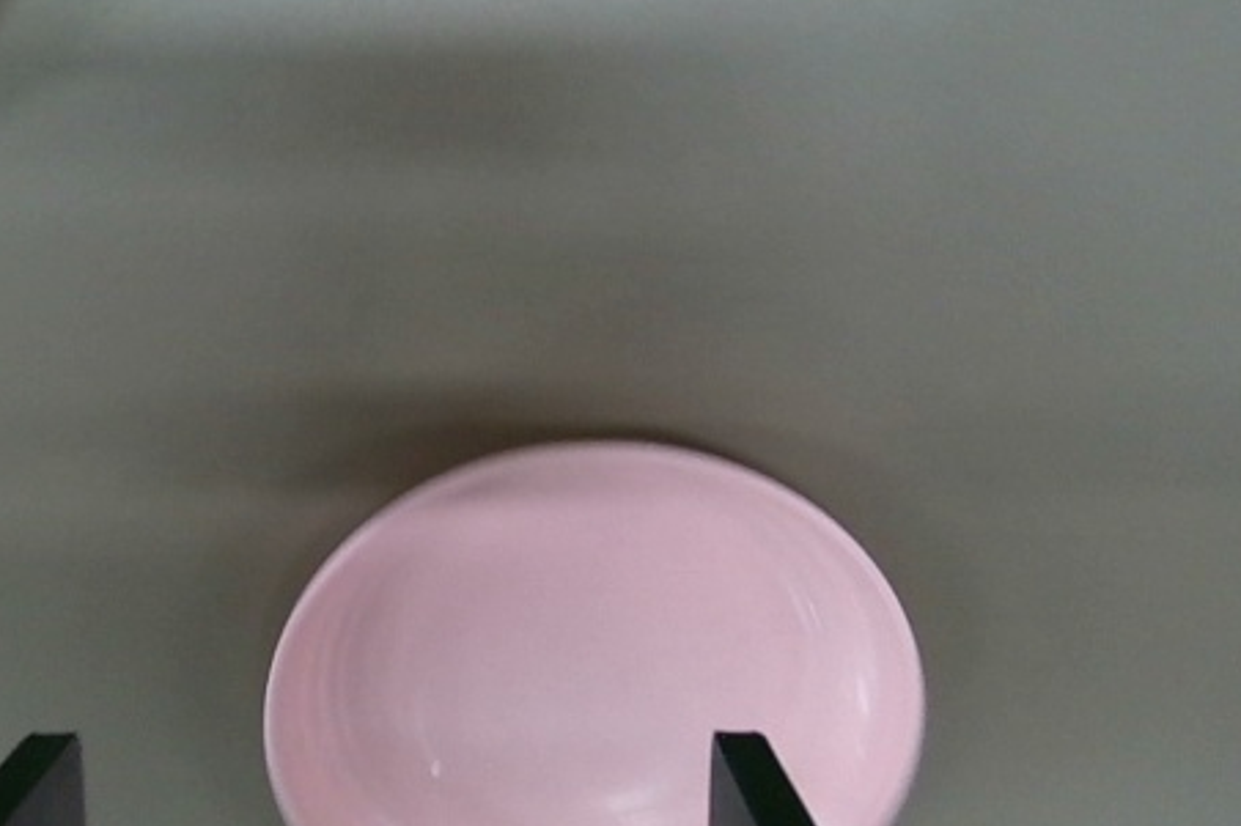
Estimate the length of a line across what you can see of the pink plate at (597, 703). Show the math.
Actual size ≈ 19.9 cm
Opposite edges: (264, 713), (923, 713)
Size in pixels = 923 − 264 = 659 px
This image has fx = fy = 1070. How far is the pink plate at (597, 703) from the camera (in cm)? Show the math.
Distance = focal length × actual size ÷ size in pixels = 1070 × 19.9 ÷ 659 = 32.3 cm
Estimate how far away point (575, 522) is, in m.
0.32
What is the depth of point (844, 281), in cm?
29.3
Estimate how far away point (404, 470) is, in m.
0.32
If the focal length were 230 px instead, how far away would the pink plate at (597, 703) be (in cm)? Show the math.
Distance = focal length × actual size ÷ size in pixels = 230 × 19.9 ÷ 659 = 6.9 cm
